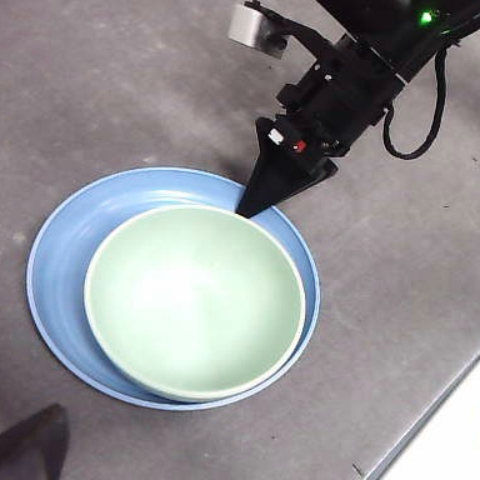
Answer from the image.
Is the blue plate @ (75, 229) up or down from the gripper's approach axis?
Down.
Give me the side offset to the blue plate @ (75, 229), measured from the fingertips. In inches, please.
Left 5.9 in.
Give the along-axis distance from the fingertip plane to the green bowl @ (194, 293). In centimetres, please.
28.1 cm.
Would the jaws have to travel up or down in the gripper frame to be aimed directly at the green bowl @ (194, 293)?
Down.
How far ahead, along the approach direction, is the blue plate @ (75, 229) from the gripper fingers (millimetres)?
293 mm.
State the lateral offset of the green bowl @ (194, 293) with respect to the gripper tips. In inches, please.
Left 2.5 in.
